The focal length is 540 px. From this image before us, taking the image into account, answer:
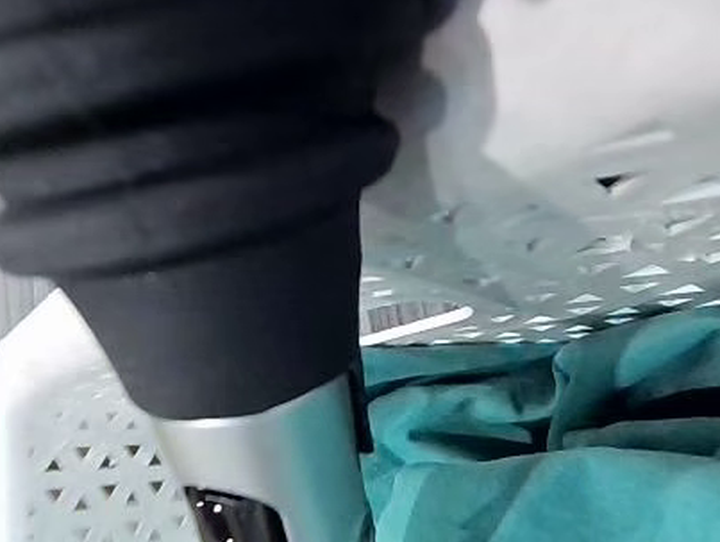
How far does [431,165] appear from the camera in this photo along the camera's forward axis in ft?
0.265

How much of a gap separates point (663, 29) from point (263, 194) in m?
0.047

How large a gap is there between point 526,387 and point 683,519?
0.069m

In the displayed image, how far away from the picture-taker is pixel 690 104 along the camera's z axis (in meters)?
0.066

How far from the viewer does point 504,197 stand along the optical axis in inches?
3.33

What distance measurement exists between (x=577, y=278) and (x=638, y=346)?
32mm

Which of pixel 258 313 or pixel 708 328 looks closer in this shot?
pixel 258 313

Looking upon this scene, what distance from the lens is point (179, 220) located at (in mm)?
57

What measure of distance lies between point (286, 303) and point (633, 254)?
0.076 meters

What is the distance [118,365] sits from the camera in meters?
0.071

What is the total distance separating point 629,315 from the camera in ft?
0.449

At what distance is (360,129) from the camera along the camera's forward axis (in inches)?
2.42

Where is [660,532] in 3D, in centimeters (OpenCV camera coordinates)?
(5.3, 4.6, 9.1)

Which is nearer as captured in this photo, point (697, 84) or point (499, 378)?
point (697, 84)

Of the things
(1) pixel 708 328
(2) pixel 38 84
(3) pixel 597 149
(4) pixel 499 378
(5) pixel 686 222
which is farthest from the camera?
(4) pixel 499 378

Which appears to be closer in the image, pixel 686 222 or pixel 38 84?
pixel 38 84

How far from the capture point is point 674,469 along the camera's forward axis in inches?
3.66

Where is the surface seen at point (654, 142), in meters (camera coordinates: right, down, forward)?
(0.039, -0.017, 0.072)

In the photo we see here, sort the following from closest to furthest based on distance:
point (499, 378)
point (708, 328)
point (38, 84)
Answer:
point (38, 84)
point (708, 328)
point (499, 378)

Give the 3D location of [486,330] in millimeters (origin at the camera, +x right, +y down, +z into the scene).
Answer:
(35, 16, 147)

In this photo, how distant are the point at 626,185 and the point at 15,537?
0.186 m

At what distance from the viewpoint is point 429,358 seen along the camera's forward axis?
0.535ft
